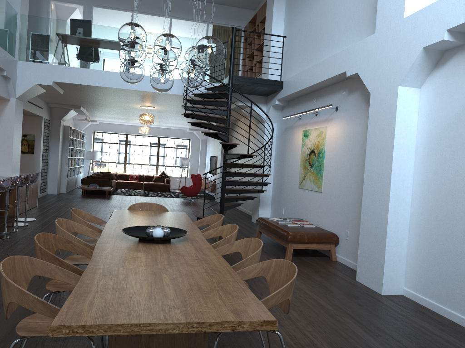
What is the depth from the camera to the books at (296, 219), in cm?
781.0
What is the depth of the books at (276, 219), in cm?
767.8
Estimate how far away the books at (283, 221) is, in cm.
737.8
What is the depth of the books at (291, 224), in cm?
713.4
